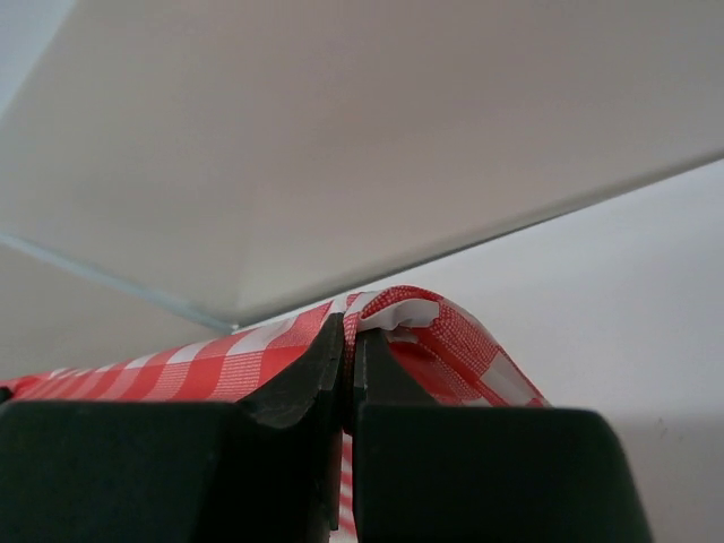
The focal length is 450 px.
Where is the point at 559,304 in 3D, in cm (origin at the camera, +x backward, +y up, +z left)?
(-55.7, -4.6, -23.6)

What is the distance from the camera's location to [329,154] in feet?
1.76

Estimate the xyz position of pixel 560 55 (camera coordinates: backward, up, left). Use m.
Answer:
(-0.413, 0.199, -0.177)

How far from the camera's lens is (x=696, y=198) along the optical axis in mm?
513

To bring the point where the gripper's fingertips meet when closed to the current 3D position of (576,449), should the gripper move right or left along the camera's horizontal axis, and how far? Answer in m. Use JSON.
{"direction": "right", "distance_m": 0.021}

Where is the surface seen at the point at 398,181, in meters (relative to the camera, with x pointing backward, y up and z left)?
(-0.576, 0.112, -0.034)

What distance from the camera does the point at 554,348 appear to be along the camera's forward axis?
536mm

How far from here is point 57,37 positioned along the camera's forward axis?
0.41 meters

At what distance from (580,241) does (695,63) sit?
0.23m

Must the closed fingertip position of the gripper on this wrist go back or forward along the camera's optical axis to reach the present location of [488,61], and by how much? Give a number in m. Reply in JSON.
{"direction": "forward", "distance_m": 0.272}

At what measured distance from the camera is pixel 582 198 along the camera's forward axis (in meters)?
0.60

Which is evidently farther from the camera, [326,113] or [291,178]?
[291,178]

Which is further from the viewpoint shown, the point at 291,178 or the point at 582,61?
the point at 291,178

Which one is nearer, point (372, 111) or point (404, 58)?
point (404, 58)

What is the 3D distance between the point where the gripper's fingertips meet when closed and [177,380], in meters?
0.12

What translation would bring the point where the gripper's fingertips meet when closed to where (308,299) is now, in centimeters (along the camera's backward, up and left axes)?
(-74.5, -4.3, 12.2)

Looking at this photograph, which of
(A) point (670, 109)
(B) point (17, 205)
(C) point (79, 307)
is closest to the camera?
(A) point (670, 109)

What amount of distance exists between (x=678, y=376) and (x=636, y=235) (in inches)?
6.90

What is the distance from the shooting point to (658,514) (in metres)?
0.41

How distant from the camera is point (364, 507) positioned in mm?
30

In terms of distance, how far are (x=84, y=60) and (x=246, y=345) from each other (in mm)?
406

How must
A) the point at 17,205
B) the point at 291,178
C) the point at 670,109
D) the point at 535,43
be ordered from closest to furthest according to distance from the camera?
the point at 535,43, the point at 670,109, the point at 291,178, the point at 17,205

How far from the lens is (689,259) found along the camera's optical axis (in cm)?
48.7

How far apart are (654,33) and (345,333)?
1.432ft

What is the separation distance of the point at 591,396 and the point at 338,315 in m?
0.45

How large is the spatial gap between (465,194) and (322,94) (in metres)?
0.24

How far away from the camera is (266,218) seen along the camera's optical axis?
65.5 cm
